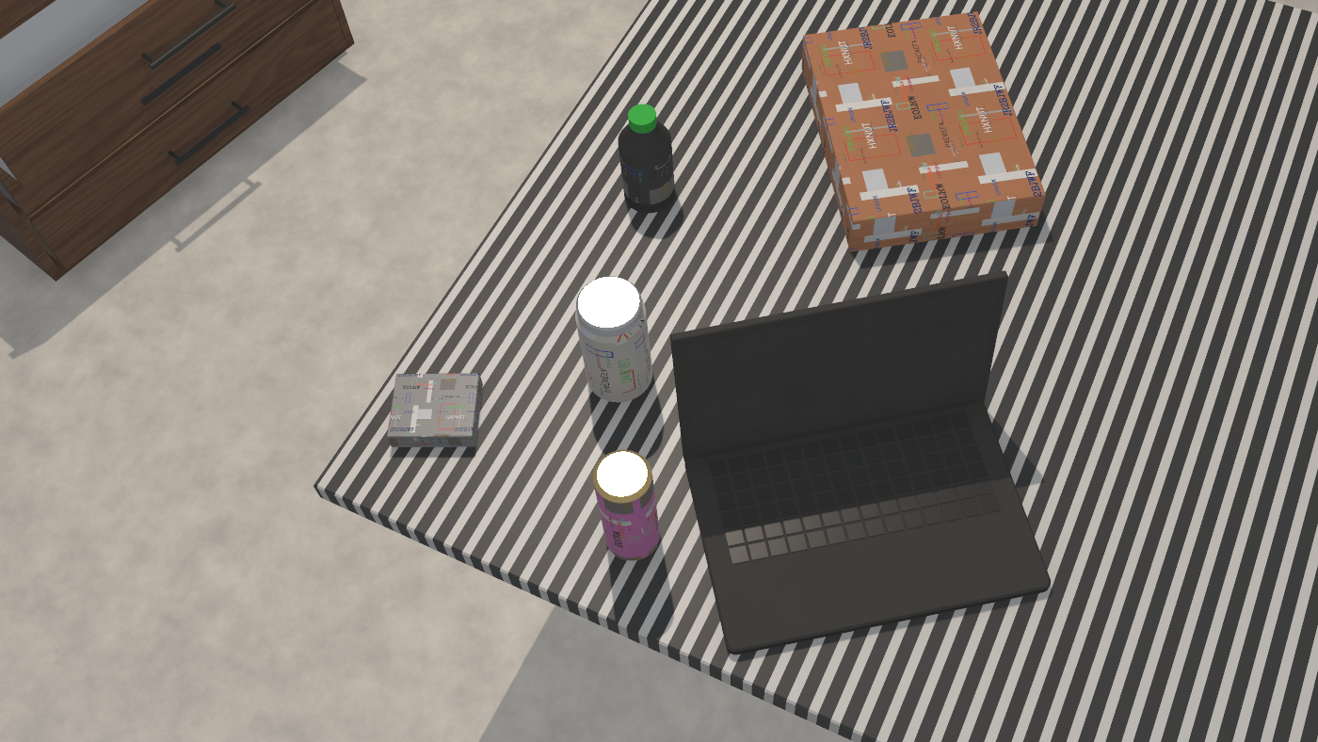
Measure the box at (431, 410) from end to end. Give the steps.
Real size ≈ 9.1 cm
Edge pixels: (391, 410), (479, 410)
Apparent size = 479 - 391 = 88 px
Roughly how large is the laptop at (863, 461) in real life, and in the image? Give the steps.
Real size ≈ 30.0 cm
Edge pixels: (833, 304), (894, 622)
Apparent size = sqrt((894 - 833)^2 + (622 - 304)^2) = 324 px
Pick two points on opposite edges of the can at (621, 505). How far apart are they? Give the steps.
Real size ≈ 5.2 cm
Edge pixels: (599, 509), (656, 501)
Apparent size = sqrt((656 - 599)^2 + (509 - 501)^2) = 58 px
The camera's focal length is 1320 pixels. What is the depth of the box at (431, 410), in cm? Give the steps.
Distance from the camera = focal length * real size / apparent size = 1320 * 9.1 / 88 = 136.5 cm
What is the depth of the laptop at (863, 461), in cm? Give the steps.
Distance from the camera = focal length * real size / apparent size = 1320 * 30.0 / 324 = 122.2 cm
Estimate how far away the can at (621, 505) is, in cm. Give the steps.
Distance from the camera = focal length * real size / apparent size = 1320 * 5.2 / 58 = 118.3 cm
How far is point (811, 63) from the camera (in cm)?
153.1
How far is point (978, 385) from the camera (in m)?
1.31
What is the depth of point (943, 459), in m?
1.30
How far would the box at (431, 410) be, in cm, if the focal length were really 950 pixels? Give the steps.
Distance from the camera = focal length * real size / apparent size = 950 * 9.1 / 88 = 98.2 cm
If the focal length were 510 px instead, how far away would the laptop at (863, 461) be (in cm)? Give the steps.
Distance from the camera = focal length * real size / apparent size = 510 * 30.0 / 324 = 47.2 cm
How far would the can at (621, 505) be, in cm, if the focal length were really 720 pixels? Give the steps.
Distance from the camera = focal length * real size / apparent size = 720 * 5.2 / 58 = 64.6 cm
